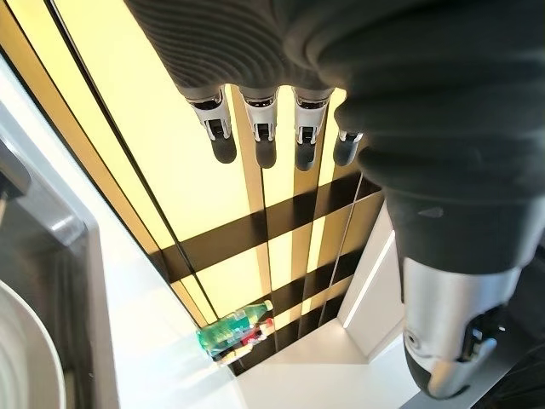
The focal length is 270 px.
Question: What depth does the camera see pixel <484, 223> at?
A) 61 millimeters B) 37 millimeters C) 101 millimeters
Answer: A) 61 millimeters

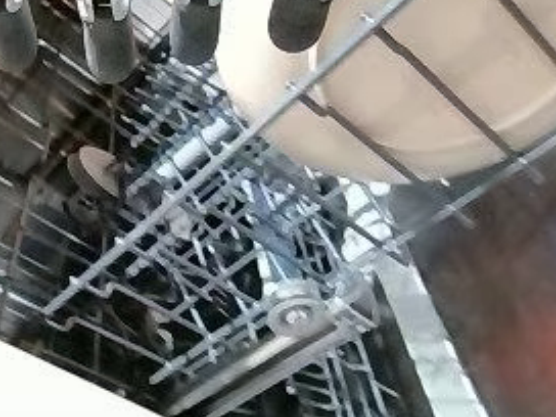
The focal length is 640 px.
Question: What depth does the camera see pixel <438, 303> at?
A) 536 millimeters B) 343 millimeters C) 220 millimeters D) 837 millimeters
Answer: A) 536 millimeters

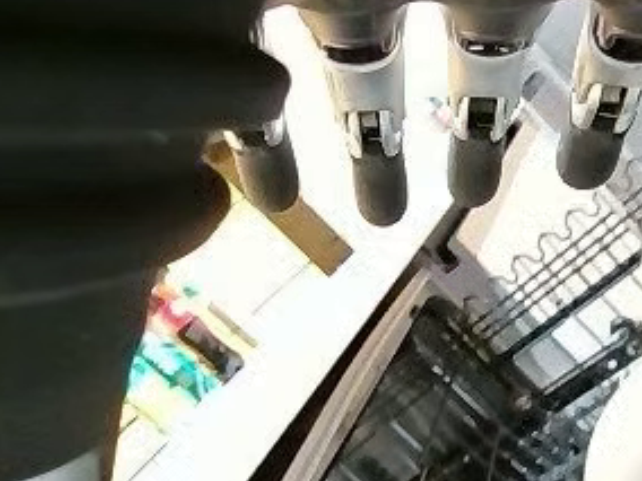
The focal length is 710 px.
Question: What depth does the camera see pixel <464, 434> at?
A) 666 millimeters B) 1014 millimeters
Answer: A) 666 millimeters

